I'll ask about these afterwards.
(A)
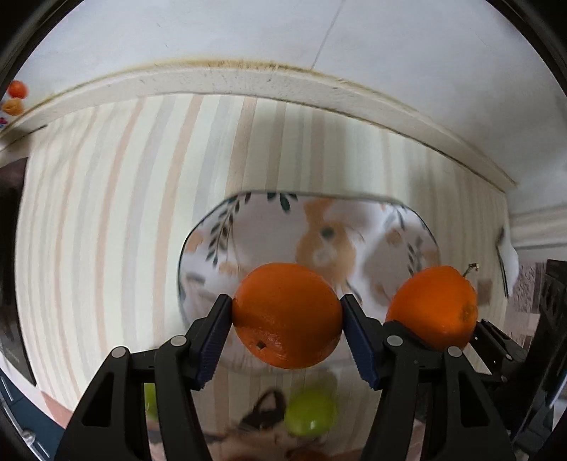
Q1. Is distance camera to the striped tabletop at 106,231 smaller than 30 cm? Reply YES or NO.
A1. YES

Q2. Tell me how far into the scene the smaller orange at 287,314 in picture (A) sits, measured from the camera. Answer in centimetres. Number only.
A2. 9.7

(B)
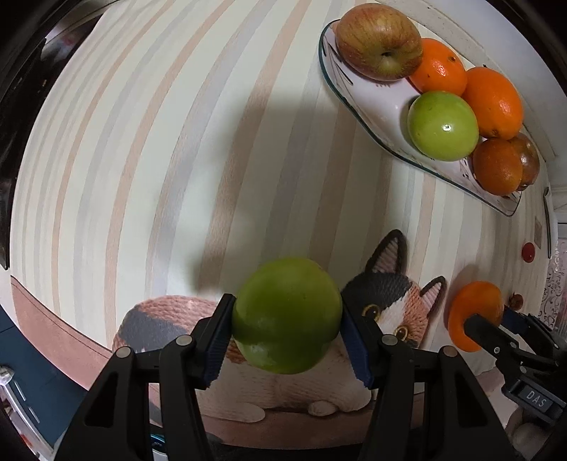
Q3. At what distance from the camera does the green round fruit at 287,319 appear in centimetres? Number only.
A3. 8.8

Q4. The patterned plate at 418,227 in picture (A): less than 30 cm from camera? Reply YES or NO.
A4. YES

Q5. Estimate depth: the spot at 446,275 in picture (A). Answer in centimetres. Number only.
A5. 12.0

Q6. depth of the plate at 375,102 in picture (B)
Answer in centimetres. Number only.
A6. 13.1

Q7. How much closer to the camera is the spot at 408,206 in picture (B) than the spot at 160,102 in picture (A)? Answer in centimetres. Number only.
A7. 4.7

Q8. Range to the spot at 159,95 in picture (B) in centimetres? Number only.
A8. 12.1

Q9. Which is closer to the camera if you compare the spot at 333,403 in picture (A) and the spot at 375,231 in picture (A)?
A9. spot at 333,403 in picture (A)

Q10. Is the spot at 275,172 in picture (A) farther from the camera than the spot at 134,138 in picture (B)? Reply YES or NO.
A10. YES

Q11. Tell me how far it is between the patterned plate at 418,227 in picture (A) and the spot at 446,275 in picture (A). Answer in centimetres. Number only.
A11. 11.1

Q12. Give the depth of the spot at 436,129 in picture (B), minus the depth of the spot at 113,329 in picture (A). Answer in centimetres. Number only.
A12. -6.8

